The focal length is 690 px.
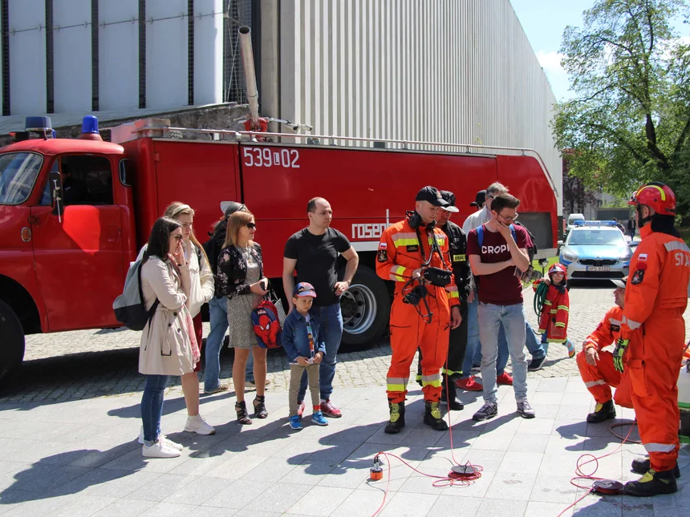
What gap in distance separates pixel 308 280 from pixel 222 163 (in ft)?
9.43

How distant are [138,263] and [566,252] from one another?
14.4 m

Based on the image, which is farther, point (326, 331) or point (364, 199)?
point (364, 199)

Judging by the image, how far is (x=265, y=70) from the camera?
14243 mm

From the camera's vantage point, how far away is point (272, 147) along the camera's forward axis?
28.3ft

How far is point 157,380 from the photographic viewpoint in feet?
16.9

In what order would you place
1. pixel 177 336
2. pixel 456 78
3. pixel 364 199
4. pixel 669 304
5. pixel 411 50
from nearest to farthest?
pixel 669 304 → pixel 177 336 → pixel 364 199 → pixel 411 50 → pixel 456 78

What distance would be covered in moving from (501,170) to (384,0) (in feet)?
32.8

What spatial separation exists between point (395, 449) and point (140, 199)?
4.38m

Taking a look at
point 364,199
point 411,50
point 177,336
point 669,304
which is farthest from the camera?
point 411,50

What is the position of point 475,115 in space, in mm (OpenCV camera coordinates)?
(5613, -6148, 29473)

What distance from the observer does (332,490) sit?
14.7 feet

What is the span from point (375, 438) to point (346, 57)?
1272 centimetres

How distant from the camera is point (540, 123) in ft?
174

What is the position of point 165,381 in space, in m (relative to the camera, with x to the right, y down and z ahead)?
(-1.33, 0.91, 5.19)

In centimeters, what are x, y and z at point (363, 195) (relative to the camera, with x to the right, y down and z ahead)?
(25, -86, 935)

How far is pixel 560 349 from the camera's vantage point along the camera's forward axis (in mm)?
8929

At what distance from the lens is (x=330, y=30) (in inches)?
626

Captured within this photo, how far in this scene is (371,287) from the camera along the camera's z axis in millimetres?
9253

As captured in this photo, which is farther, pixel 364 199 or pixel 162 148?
pixel 364 199

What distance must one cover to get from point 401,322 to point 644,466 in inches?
80.1

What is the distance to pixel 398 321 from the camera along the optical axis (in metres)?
5.55
